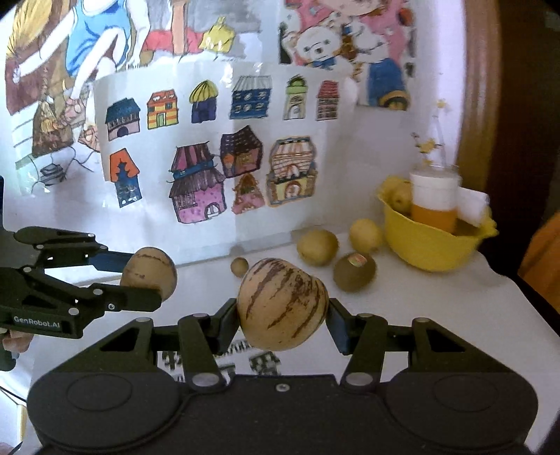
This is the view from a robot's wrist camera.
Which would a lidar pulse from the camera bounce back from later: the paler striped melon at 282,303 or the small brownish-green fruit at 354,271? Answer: the small brownish-green fruit
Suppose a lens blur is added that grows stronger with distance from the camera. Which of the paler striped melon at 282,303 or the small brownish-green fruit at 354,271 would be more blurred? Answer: the small brownish-green fruit
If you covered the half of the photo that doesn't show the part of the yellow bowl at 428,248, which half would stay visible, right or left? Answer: right
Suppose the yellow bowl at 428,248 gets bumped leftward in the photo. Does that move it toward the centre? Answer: yes
